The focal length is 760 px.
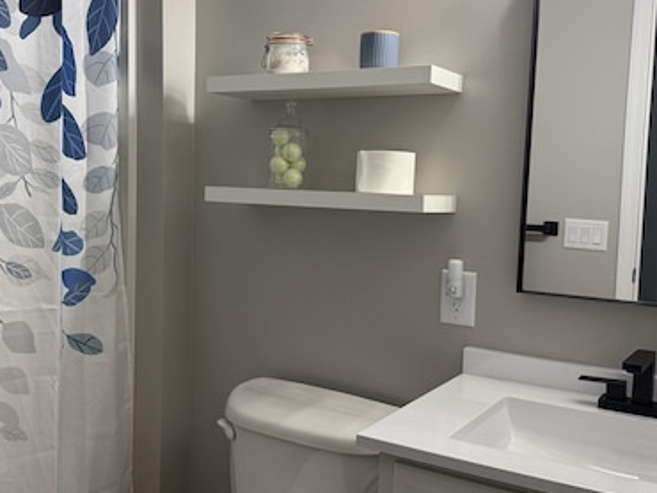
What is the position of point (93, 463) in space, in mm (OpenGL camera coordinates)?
(-654, -604, -2080)

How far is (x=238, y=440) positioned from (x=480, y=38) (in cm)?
113

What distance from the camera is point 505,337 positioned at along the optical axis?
185 centimetres

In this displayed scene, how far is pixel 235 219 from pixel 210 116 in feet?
1.02

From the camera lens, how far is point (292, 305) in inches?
83.8

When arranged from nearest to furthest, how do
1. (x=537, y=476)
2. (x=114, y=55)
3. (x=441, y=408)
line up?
(x=537, y=476) → (x=441, y=408) → (x=114, y=55)

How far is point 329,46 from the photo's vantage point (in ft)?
6.62

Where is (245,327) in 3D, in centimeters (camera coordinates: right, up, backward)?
(-24, -23, -221)

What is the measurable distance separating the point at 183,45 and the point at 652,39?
1217mm

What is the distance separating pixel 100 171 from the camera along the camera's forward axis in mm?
2028

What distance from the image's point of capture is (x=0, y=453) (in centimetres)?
180

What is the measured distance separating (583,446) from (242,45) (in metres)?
1.35

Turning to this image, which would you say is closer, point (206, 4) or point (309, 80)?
point (309, 80)

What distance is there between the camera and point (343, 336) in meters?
2.06

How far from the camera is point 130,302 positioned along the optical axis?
2186 mm

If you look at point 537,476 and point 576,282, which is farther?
point 576,282

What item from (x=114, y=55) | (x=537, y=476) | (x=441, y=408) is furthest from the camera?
(x=114, y=55)

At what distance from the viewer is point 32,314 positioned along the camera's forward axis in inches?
73.0

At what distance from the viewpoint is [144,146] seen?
84.5 inches

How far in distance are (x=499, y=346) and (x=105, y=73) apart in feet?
4.06

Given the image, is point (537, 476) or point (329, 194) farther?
point (329, 194)

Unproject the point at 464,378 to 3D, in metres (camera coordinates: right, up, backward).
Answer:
(0.32, -0.31, -1.83)

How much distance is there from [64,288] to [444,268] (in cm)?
99
